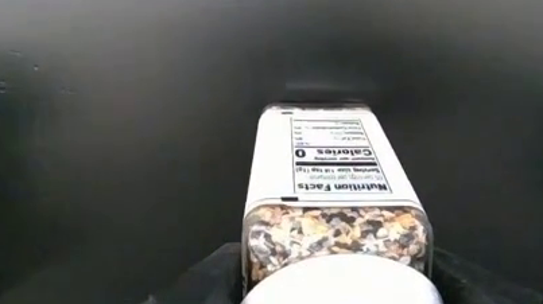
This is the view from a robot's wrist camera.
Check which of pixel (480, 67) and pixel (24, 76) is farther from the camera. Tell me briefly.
Pixel (24, 76) is further away.
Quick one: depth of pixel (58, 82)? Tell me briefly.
About 181 millimeters.
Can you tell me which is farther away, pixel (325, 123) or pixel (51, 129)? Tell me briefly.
Looks like pixel (51, 129).
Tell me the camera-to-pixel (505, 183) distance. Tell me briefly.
Its depth is about 172 millimeters.
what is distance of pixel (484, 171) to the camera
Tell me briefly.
Roughly 171 millimeters.
